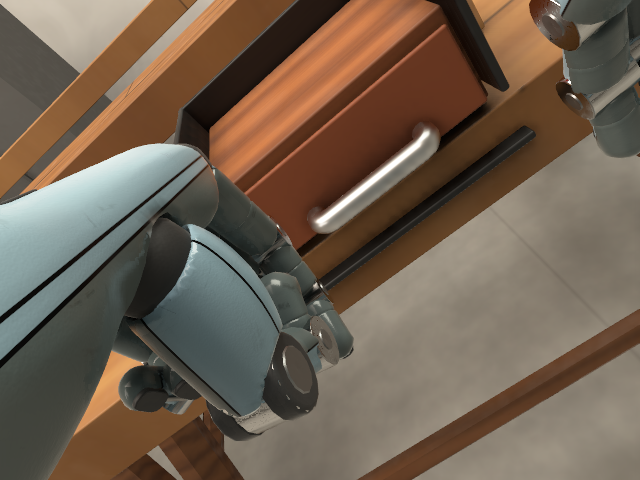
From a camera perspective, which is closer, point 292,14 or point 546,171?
point 292,14

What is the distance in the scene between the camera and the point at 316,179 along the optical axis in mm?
305

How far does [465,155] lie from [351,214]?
0.310 ft

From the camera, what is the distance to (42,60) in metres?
2.136

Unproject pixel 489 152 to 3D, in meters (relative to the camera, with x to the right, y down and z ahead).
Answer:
(0.119, -0.062, 0.323)

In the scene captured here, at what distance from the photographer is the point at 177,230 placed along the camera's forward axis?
0.108 metres

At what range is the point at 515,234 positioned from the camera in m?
1.357

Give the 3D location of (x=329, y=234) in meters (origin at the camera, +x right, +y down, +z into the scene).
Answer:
(0.007, -0.004, 0.340)

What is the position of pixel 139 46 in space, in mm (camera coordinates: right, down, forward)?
(-405, -434, 1031)

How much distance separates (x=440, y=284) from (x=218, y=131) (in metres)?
1.151

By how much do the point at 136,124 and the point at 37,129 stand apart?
589 millimetres

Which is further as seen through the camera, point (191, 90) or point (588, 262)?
point (588, 262)

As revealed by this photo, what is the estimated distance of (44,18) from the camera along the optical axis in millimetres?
2795

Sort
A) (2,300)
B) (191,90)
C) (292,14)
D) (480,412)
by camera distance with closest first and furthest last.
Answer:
(2,300) < (292,14) < (191,90) < (480,412)

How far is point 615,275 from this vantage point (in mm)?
1101

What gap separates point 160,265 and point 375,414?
1.297 m

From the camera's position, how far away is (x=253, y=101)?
38.0 centimetres

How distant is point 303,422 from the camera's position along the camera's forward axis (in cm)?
143.5

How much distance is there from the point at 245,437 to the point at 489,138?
0.269m

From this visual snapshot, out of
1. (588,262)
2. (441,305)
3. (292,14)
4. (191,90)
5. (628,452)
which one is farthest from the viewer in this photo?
(441,305)

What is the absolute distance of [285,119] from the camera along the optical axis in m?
0.308

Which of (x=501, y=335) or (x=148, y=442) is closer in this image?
(x=148, y=442)

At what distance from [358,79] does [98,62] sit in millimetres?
966
